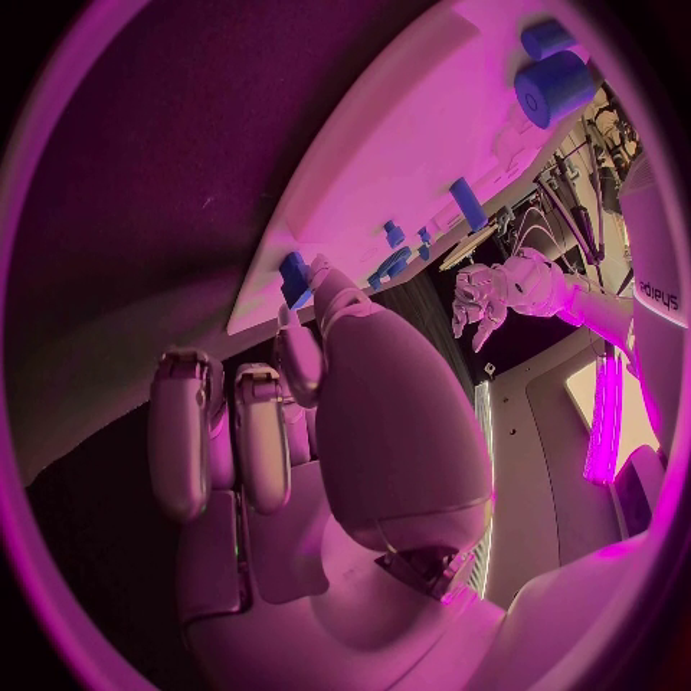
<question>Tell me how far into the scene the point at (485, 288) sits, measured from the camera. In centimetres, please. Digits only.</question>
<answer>28.9</answer>
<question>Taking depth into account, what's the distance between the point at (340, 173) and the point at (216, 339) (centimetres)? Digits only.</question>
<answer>16.3</answer>
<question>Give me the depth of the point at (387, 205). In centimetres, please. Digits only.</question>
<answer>10.6</answer>
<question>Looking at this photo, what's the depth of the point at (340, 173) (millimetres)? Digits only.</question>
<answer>63</answer>
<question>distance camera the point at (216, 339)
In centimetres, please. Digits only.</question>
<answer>16.5</answer>
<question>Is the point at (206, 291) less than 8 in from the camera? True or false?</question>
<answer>True.</answer>
